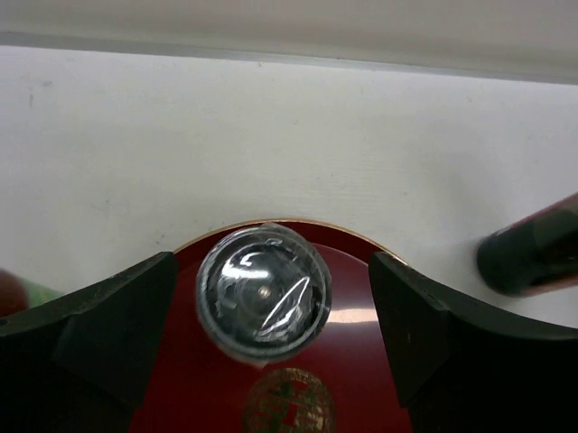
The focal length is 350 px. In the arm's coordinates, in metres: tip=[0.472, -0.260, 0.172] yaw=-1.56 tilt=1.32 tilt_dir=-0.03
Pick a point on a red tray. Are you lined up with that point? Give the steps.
Red tray: at (336, 387)
Going straight down, the gripper lands at: (266, 271)
Gap right in the picture ~ 0.073 m
Gap up in the picture ~ -0.050 m
Picture right, in the arm's axes = (cos(yaw), sin(yaw)) = (cos(-1.56), sin(-1.56)) = (0.011, -1.000)
Picture up, in the arm's axes = (-sin(yaw), cos(yaw)) = (1.000, 0.011)
Move = gap right * picture right + gap up * picture up = 0.073 * (0.011, -1.000) + (-0.050) * (1.000, 0.011) = (-0.049, -0.074) m
Target = tip + move = (0.472, -0.260) + (-0.049, -0.074) = (0.423, -0.334) m
Distance to move = sqrt((-0.049)**2 + (-0.074)**2) = 0.089 m
Lined up (within 0.02 m)? 0.089 >= 0.02, so no
